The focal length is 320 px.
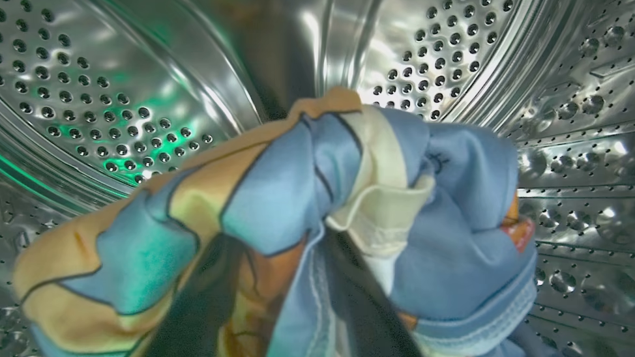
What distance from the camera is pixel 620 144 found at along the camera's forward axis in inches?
8.77

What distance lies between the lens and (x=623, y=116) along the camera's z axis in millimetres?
224

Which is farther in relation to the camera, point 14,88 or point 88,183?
point 88,183

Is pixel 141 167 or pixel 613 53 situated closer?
pixel 613 53

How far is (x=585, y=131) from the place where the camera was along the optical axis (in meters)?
0.24

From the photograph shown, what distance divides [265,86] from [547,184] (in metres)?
0.23

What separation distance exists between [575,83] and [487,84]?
0.07 m

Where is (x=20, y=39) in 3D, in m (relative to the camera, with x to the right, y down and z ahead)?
(-0.228, -0.107, 0.215)

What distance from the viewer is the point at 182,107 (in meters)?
0.27

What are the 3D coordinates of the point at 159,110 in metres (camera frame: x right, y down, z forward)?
(-0.140, -0.060, 0.269)

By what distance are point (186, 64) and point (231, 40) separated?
1.65 inches

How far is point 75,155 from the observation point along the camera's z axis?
277 mm

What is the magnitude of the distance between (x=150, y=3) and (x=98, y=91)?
9.3 cm

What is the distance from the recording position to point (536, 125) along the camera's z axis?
11.05 inches

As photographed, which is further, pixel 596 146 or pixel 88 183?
pixel 88 183

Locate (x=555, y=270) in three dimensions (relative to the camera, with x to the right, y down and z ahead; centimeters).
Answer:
(15.9, 6.2, 22.7)

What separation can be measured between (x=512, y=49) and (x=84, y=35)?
360 millimetres

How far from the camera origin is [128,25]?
0.22 metres

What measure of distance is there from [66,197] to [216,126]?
0.16m

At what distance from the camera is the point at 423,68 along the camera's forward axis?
297 millimetres

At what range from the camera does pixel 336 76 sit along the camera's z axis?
260 mm
